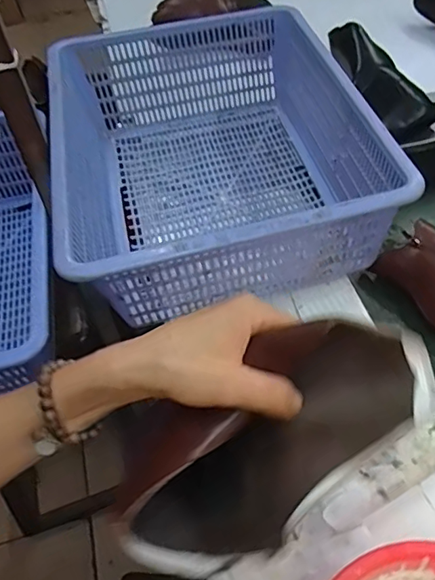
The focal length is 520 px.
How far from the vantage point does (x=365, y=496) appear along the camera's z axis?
45.4 centimetres

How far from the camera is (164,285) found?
0.554 metres

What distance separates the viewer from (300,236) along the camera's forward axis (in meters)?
0.532

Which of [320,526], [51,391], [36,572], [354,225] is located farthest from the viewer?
[36,572]

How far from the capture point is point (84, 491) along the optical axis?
1.249 meters

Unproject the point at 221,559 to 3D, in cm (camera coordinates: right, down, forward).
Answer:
(0.4, 17.6, 34.4)

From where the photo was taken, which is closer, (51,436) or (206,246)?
(51,436)

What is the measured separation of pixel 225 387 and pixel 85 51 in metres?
0.641

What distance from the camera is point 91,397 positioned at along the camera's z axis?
34.8cm

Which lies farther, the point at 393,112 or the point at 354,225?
the point at 393,112

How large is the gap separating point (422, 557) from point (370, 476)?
0.092 m

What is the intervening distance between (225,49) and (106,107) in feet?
0.684

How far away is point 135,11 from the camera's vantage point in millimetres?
1287

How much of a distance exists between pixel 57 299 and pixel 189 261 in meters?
0.351

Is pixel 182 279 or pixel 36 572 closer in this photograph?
pixel 182 279

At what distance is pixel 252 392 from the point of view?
0.322 meters

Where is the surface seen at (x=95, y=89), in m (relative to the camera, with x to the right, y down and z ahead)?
(-0.181, -0.304, 0.812)

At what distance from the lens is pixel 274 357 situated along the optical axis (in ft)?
1.099

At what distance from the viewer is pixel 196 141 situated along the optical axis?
84.9 cm

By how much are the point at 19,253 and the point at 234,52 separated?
460 mm

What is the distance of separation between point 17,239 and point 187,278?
1.404ft

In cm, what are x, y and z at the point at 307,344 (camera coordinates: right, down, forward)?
(5.9, 3.5, 33.1)

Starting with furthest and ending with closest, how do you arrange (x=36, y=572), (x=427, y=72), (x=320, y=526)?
(x=36, y=572)
(x=427, y=72)
(x=320, y=526)
